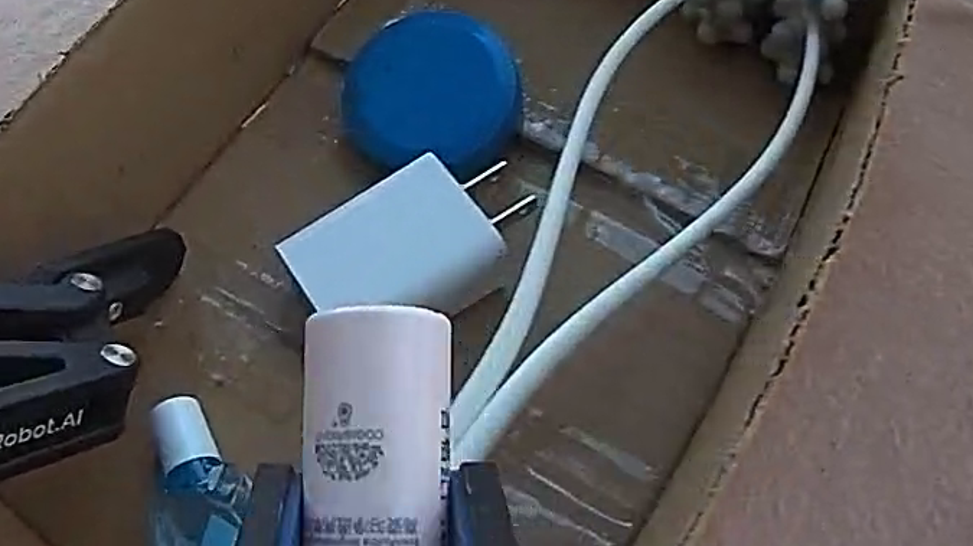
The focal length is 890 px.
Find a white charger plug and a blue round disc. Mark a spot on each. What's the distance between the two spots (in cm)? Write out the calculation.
White charger plug: at (392, 252), depth ≈ 21.0 cm
Blue round disc: at (431, 108), depth ≈ 23.6 cm
Gap in the image plane ≈ 4.0 cm
Depth gap = 23.6 - 21.0 = 2.6 cm
Total distance = √(gap in the image plane² + depth gap²) = √(4.0² + 2.6²) = 4.8 cm
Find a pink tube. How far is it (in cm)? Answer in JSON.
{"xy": [378, 516], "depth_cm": 10.9}
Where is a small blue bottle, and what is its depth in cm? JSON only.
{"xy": [186, 458], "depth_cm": 19.6}
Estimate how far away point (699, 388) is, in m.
0.21
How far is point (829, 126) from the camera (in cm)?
23.3
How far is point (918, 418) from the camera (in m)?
0.20
